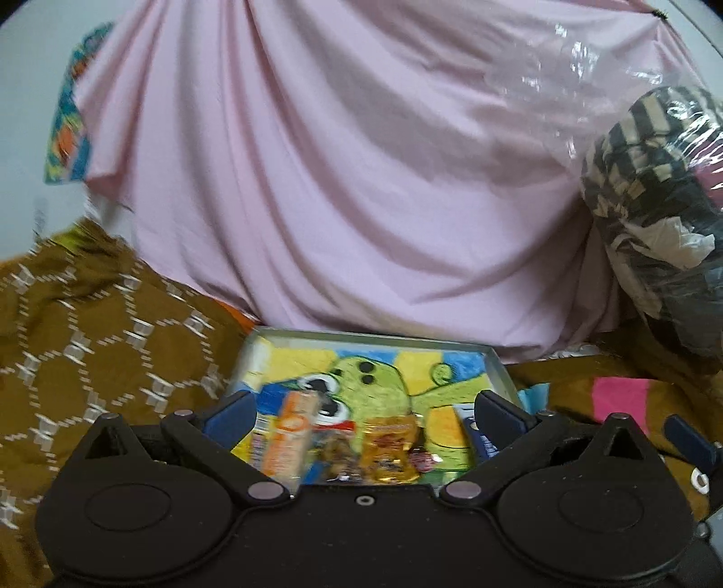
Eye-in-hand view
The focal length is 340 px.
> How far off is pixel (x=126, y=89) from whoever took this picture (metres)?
Around 0.355 metres.
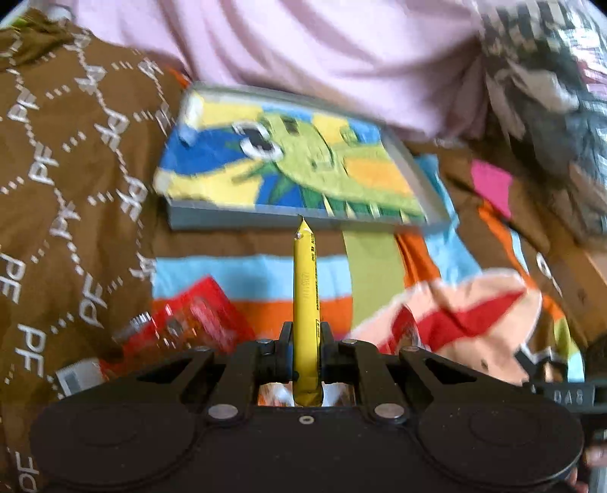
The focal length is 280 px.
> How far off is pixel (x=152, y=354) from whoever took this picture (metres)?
Around 0.168 metres.
